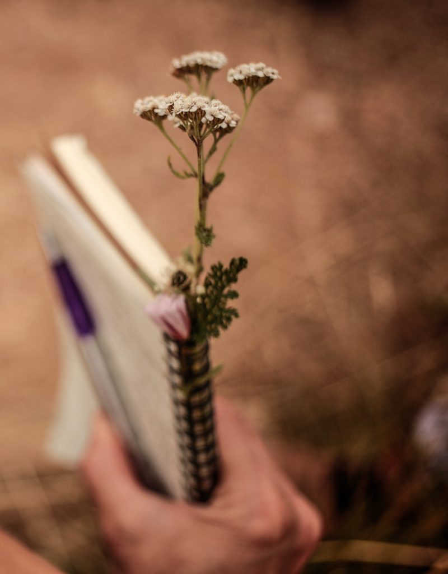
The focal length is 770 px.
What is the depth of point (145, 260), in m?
0.346
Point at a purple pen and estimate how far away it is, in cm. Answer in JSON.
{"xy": [92, 351], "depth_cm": 42.8}
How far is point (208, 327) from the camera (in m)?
0.280
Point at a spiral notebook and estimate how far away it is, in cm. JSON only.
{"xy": [122, 325], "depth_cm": 39.3}
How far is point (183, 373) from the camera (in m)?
0.299
